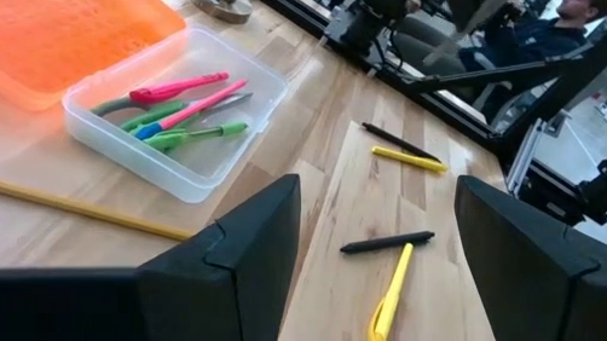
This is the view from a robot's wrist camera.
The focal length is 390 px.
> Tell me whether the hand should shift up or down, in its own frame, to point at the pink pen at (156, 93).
down
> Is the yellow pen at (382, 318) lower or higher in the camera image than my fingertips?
lower
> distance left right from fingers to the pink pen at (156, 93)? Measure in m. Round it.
left: 0.19 m
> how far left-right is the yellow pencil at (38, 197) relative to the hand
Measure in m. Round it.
left: 0.21 m
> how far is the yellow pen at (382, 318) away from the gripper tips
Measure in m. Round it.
0.26 m
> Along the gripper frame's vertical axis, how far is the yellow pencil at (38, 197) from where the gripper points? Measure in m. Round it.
down: 0.07 m
